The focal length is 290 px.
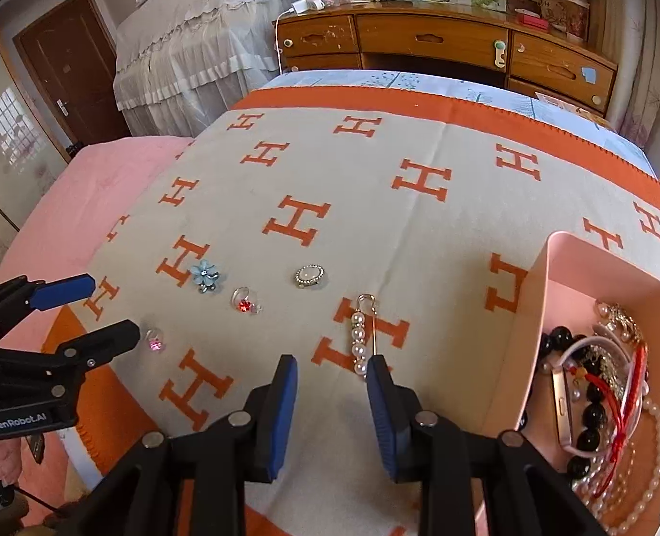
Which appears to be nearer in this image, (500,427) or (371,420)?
(500,427)

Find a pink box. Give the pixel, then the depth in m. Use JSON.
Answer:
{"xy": [533, 292], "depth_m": 0.128}

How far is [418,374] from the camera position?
0.481ft

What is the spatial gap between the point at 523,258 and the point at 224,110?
145.0cm

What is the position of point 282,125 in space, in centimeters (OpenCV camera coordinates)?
(-5.9, -18.0, 33.3)

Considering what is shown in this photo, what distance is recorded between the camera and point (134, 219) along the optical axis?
29.7cm

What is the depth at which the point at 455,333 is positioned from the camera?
0.15 metres

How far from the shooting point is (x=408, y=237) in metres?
0.20

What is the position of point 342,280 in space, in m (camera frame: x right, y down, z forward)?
(0.008, 0.008, 0.190)

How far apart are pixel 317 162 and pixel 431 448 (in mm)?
257

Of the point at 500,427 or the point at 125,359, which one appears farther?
the point at 125,359

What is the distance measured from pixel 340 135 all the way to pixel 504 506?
0.32 metres

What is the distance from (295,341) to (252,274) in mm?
64

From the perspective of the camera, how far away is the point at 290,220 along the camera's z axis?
23.1cm

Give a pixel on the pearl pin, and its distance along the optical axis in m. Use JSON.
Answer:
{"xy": [361, 335], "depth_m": 0.163}

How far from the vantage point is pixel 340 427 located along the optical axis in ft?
0.46

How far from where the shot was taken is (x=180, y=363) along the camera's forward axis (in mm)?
178

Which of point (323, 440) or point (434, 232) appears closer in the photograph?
point (323, 440)

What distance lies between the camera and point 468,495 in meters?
0.04
